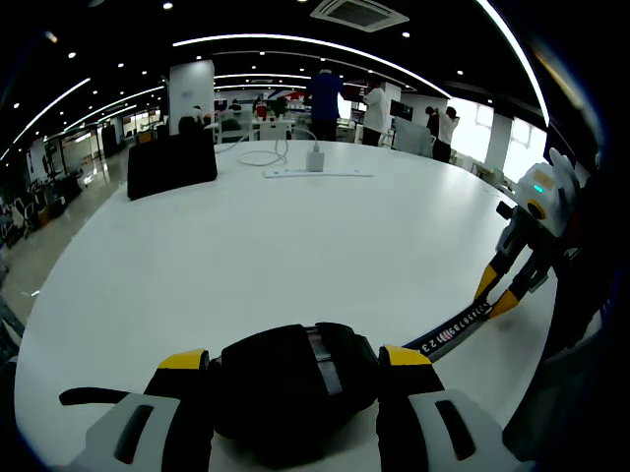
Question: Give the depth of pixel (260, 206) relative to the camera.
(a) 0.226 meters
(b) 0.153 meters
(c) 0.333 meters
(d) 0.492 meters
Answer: (c) 0.333 meters

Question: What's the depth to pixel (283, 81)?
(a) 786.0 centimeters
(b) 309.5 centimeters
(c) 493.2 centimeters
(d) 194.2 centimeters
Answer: (c) 493.2 centimeters

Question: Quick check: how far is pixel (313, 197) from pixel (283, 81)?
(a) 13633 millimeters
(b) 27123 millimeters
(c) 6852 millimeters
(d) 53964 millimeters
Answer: (c) 6852 millimeters

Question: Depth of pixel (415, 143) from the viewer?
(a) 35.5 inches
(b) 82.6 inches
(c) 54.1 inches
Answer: (c) 54.1 inches

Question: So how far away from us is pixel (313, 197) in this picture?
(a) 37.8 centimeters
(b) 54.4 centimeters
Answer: (a) 37.8 centimeters

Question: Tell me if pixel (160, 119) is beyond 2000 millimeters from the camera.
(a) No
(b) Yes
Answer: (b) Yes

